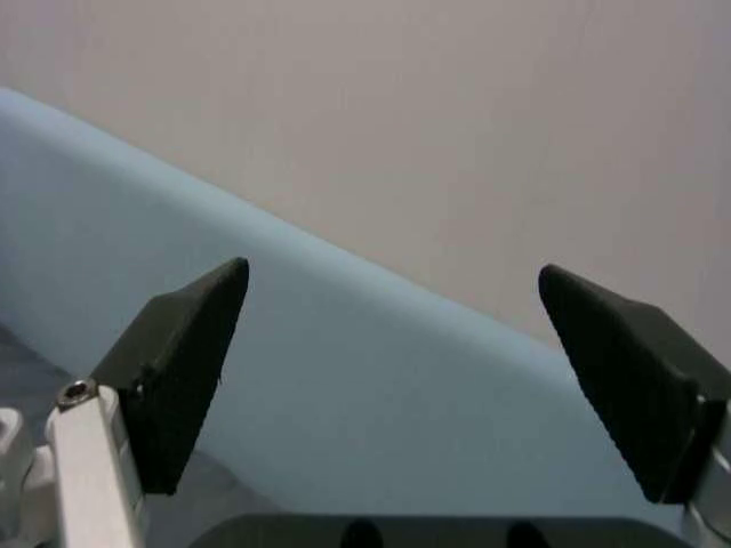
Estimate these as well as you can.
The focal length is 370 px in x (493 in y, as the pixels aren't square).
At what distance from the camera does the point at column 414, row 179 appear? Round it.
~70 cm
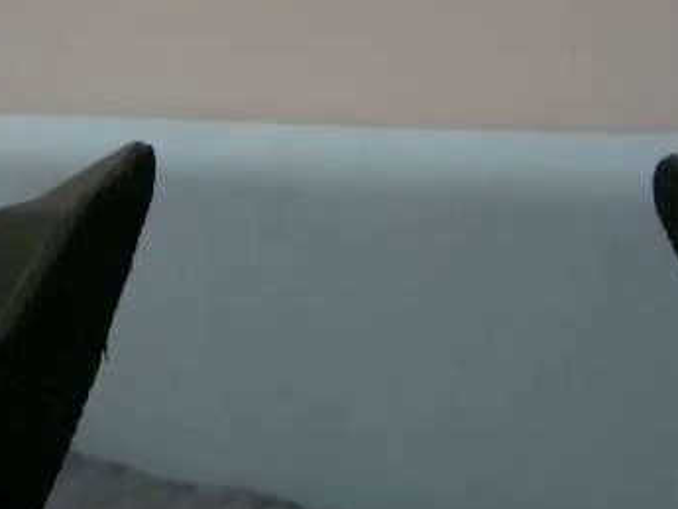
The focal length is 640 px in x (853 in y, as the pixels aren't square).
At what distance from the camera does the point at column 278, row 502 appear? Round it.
~89 cm
